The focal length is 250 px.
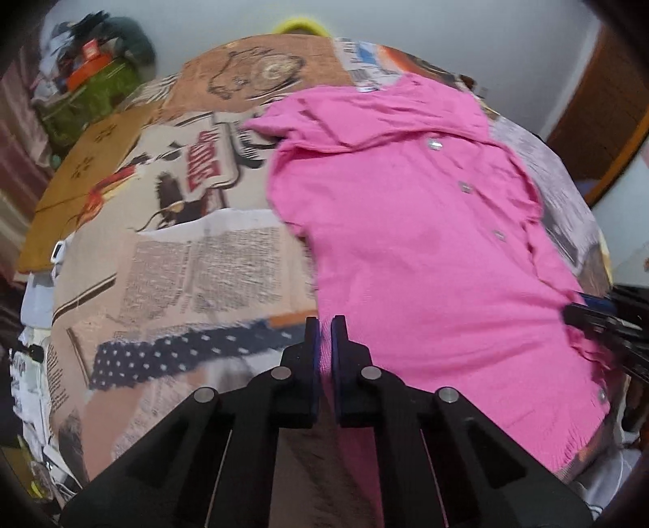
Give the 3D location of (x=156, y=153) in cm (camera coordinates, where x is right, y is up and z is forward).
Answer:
(-27.0, 17.4, 30.3)

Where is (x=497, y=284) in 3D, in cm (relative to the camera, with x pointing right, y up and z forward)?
(12.7, -1.6, 15.2)

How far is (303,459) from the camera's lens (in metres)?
0.090

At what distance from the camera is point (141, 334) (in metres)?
0.137

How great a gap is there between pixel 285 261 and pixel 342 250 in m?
0.037

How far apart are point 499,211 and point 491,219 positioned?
0.078ft

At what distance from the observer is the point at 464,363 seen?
122mm

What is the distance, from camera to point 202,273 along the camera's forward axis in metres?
0.166

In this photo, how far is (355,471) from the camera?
8.6cm

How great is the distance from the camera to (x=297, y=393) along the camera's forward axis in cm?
7.3

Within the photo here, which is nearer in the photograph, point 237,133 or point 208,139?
point 237,133

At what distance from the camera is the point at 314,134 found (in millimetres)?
220

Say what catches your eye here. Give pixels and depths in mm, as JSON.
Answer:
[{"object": "printed bedspread", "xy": [195, 260], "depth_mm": 174}, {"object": "small pink knitted cardigan", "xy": [406, 228], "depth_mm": 172}]

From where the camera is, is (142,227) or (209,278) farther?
(142,227)

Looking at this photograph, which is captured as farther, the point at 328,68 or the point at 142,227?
the point at 328,68

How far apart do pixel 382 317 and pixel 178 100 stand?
562 mm

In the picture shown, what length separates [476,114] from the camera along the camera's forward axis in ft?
0.904

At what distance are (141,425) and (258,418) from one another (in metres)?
0.109
